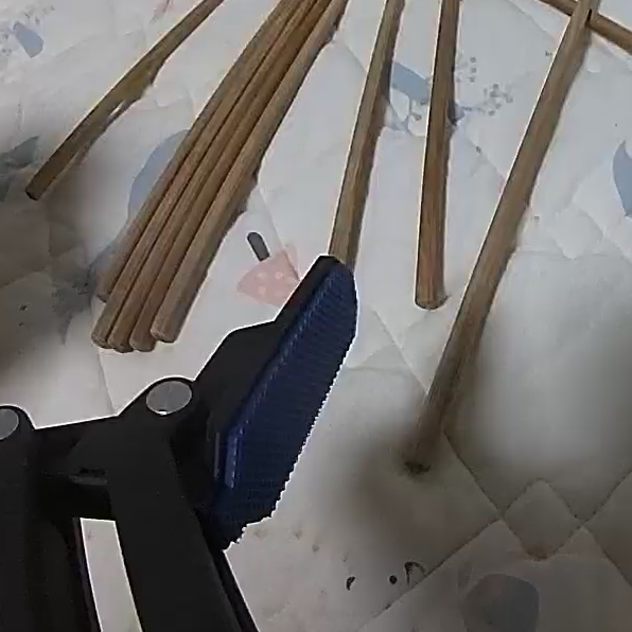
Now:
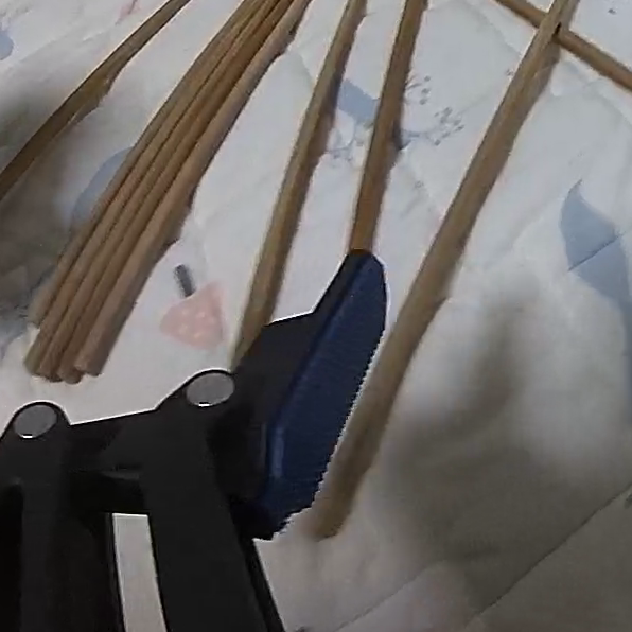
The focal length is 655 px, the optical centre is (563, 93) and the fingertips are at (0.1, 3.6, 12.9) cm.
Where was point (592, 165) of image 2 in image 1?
out of view
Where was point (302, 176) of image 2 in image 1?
[367, 148]
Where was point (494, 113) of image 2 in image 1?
[542, 87]
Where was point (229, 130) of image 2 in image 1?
[286, 112]
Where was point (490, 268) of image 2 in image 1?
[554, 218]
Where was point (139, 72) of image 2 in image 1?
[180, 66]
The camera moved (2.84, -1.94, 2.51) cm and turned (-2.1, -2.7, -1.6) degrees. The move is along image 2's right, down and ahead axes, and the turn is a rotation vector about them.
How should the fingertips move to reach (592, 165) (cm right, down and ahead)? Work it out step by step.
Same point in image 1: out of view, so can't triangulate
Depth by eye ≈ 22.6 cm
Right of the camera = (x - centre x) × depth / focal length = (592 - 563) × 22.6 / 655 = 1.0 cm
Down from the camera = (y - centre y) × depth / focal length = (165 - 93) × 22.6 / 655 = 2.5 cm
From the fingertips = (right, down, depth) - fingertips = (1.0, 2.5, 22.6) - (0.1, 3.6, 12.9) = (0.9, -1.1, 9.7) cm
Between the fingers? no
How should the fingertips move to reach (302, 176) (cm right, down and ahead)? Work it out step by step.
Same point in image 1: (367, 148)
Lens distortion: too large to triangulate
Depth by eye ≈ 21.7 cm
Right of the camera ≈ -9.2 cm
Down from the camera ≈ 2.9 cm
From the fingertips = (right, down, depth) - fingertips = (-9.2, 2.9, 21.7) - (0.1, 3.6, 12.9) = (-9.3, -0.7, 8.8) cm
Between the fingers? no
